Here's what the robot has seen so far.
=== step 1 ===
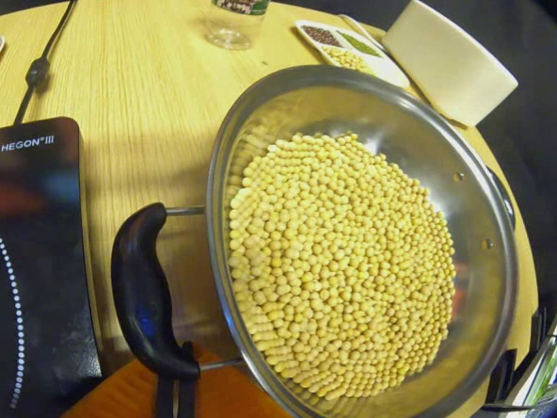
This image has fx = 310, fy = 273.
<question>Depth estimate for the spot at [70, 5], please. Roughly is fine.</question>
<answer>23 cm</answer>
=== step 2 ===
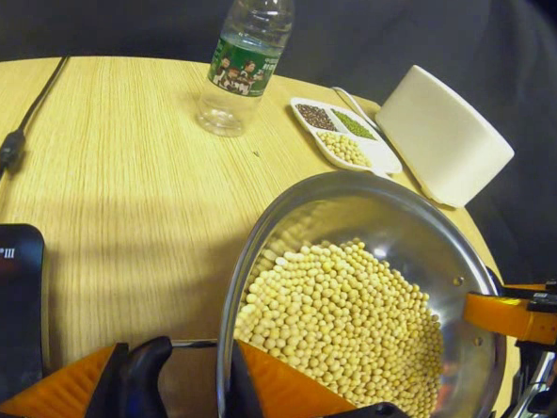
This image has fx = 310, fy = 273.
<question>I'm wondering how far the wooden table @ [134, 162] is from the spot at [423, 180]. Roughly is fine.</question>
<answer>36 cm</answer>
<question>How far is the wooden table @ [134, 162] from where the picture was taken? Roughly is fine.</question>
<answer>21 cm</answer>
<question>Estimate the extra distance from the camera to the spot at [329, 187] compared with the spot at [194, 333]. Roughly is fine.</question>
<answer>4 cm</answer>
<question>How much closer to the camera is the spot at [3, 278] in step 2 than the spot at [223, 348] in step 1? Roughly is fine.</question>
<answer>7 cm</answer>
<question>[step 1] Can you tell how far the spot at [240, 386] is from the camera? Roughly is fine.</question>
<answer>10 cm</answer>
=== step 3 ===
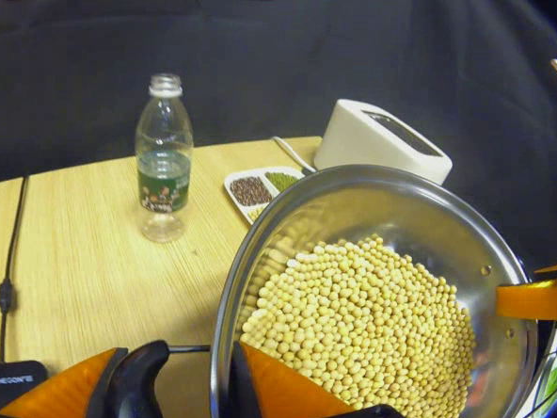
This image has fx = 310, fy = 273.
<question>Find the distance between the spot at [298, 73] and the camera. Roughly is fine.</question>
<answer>60 cm</answer>
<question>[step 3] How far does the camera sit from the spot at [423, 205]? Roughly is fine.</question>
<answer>23 cm</answer>
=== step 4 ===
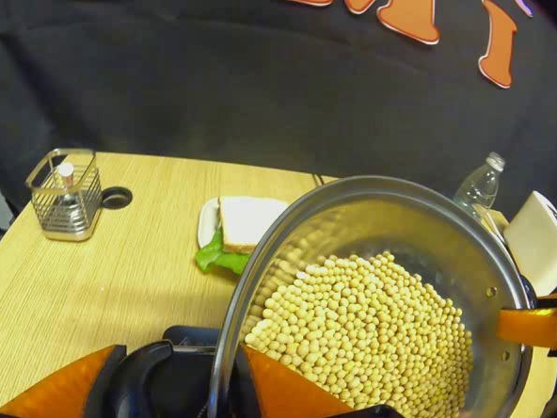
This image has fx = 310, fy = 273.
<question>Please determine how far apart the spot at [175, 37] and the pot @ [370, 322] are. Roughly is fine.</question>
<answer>53 cm</answer>
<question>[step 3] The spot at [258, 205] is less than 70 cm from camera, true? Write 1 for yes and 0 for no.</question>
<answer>1</answer>
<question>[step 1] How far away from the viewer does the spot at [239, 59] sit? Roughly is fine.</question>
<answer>27 cm</answer>
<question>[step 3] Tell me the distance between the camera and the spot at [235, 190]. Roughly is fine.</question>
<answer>42 cm</answer>
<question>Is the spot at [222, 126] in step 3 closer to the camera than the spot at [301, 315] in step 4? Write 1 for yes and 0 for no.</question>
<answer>0</answer>
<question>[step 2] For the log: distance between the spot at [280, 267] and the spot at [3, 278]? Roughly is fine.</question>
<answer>16 cm</answer>
